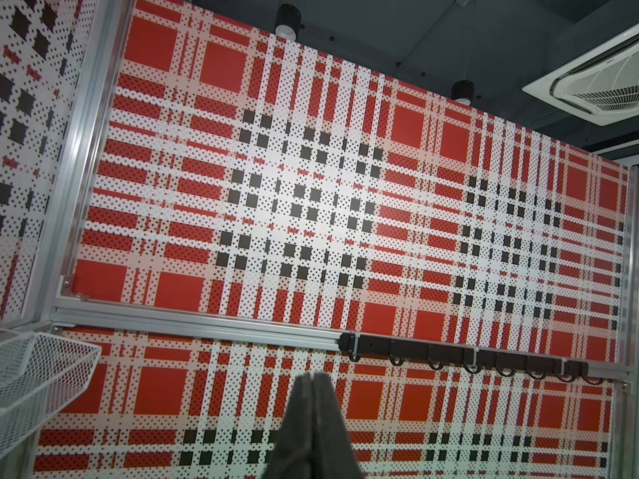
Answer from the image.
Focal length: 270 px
Under 10 in from the camera, pixel column 527, row 402?
a) No b) Yes
a
How much extra depth does pixel column 205, row 60 have over pixel column 325, row 444?
a) 4 in b) 30 in c) 15 in d) 8 in
c
i need the depth for pixel column 142, row 434
a) 28 in b) 48 in c) 10 in d) 17 in
d
Camera-to-pixel column 624, row 74 range?
a) 71 in b) 153 in c) 329 in
a
How far does pixel column 120, row 307 lie from the point of view of this shot?
a) 33 in b) 15 in c) 7 in
b
Please tell me the depth of pixel column 201, row 145 as seen from the camera.
a) 18 in b) 32 in c) 57 in
a
